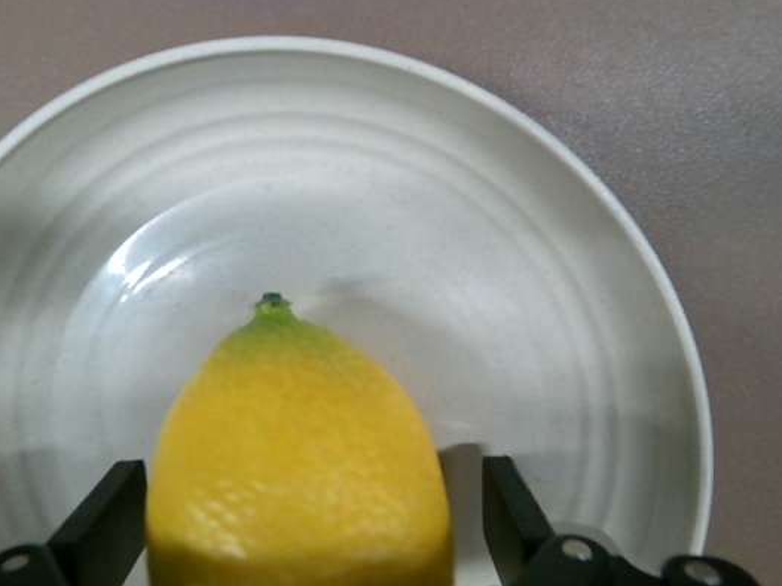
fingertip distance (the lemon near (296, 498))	6.5 cm
